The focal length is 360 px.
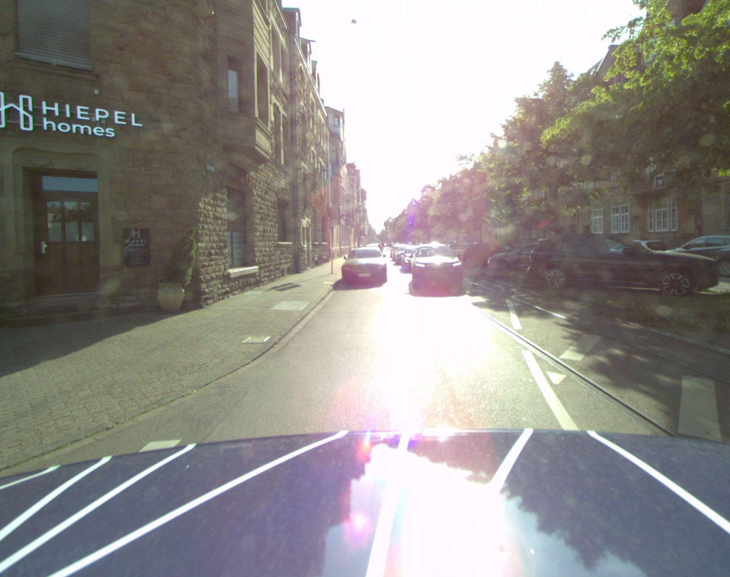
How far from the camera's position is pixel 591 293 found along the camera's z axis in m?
9.75

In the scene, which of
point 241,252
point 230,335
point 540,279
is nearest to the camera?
point 230,335

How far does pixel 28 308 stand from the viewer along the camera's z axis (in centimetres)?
803

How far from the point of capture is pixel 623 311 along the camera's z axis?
22.2ft

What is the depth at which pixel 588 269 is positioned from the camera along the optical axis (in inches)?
367

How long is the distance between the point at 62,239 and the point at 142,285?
1.87 metres

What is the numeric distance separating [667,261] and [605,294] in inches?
76.0

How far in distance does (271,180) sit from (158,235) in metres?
6.93

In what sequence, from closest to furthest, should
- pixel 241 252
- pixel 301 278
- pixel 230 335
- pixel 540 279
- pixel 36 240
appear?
pixel 230 335 < pixel 36 240 < pixel 540 279 < pixel 241 252 < pixel 301 278

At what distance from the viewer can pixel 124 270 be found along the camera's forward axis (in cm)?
826

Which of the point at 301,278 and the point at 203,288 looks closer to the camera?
the point at 203,288

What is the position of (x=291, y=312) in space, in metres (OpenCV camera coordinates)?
(-1.76, 0.56, 9.42)

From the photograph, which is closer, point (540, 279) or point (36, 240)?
point (36, 240)

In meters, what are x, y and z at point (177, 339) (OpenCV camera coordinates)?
(-3.29, 0.87, 7.04)

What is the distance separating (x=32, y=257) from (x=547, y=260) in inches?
484

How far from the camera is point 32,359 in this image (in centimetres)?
616

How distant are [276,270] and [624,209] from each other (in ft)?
80.1

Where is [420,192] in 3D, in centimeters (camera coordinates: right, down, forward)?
(776, -1304, 4722)

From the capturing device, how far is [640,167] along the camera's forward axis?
561 centimetres

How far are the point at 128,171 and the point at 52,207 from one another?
1.67 m

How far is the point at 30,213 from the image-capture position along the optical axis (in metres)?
8.06

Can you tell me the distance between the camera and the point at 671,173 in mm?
7132
